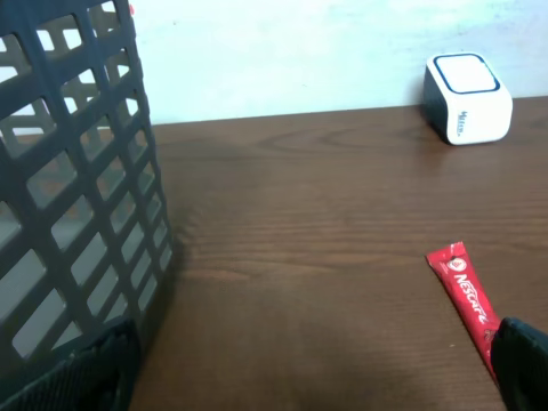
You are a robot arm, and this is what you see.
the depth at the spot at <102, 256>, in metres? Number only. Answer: 0.202
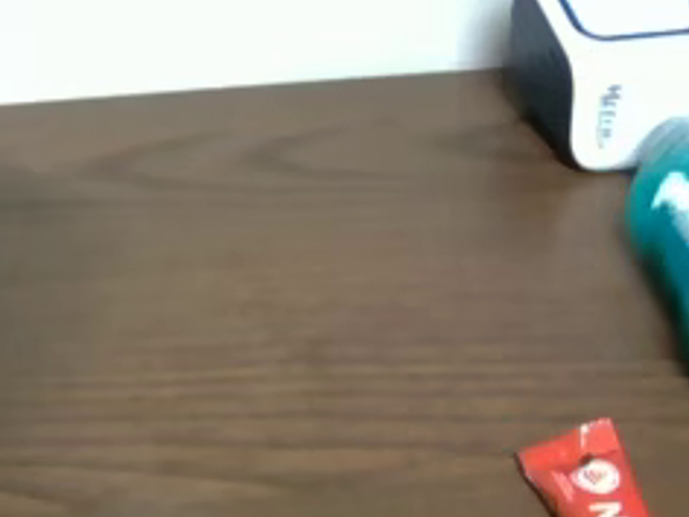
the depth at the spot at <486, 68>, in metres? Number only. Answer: 0.632
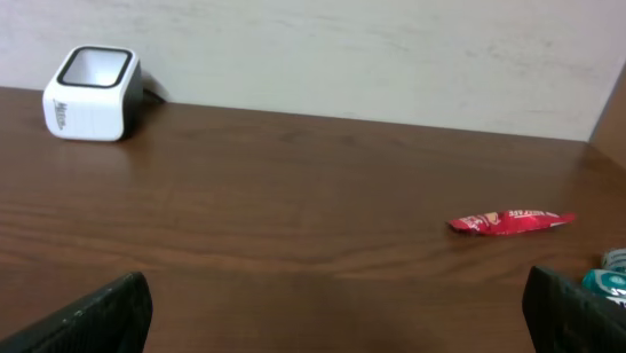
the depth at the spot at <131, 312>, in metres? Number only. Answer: 0.090
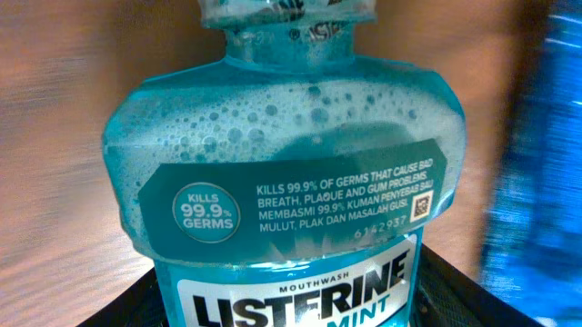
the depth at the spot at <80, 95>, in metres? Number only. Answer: 0.074
